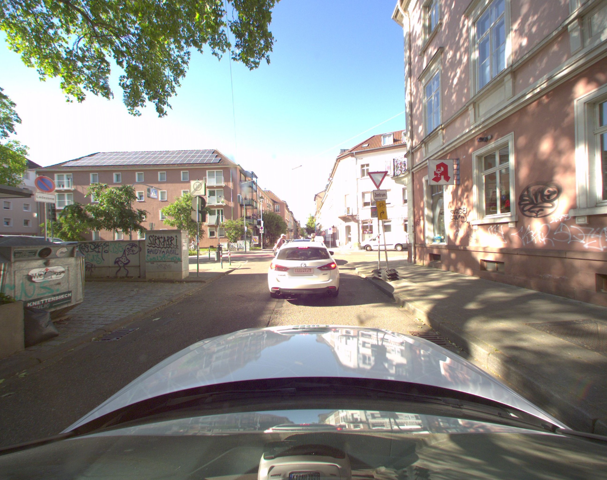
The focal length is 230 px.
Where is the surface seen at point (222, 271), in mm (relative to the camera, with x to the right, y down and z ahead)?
(-3958, 1488, 10496)

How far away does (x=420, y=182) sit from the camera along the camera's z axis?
9.83m

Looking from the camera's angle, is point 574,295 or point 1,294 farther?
point 574,295

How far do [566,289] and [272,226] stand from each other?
40288 mm

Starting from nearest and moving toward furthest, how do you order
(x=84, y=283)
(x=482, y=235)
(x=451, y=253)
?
(x=84, y=283)
(x=482, y=235)
(x=451, y=253)

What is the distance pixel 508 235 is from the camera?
5.60 m

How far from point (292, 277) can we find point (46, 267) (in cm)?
454

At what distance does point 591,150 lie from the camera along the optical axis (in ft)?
13.4

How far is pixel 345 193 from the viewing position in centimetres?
3028

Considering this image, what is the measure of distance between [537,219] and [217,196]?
3370 centimetres

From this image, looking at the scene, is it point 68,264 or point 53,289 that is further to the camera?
point 68,264

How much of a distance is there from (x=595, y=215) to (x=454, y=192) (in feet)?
12.6

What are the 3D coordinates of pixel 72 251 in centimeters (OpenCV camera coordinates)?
(-478, 25, 462)

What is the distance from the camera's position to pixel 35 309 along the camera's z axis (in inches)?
141

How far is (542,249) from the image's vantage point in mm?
4779

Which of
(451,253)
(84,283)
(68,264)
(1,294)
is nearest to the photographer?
(1,294)

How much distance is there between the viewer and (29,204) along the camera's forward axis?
41.2m

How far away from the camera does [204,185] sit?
889 cm

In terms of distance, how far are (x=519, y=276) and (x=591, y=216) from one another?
71.9 inches

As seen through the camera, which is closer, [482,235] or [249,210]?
[482,235]

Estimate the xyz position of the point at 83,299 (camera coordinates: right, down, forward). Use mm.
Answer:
(-4730, 1269, 4780)

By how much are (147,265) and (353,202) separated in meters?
24.4

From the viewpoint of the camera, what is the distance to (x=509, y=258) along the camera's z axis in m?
5.51
